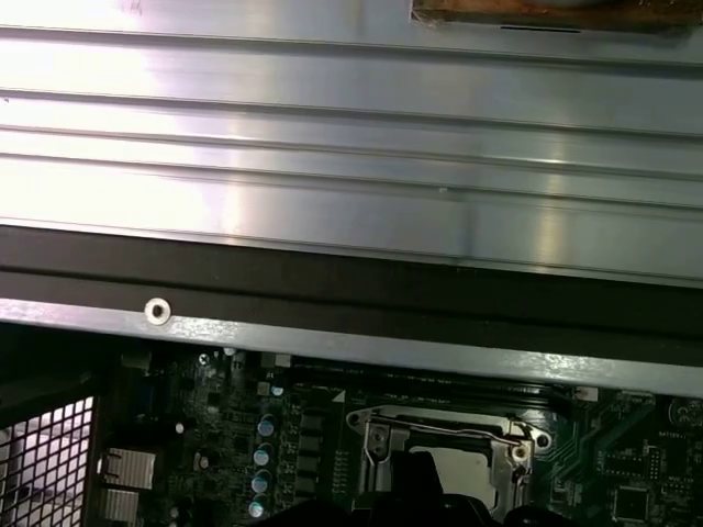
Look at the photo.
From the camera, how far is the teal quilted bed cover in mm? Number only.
no teal quilted bed cover visible
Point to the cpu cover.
(376, 440)
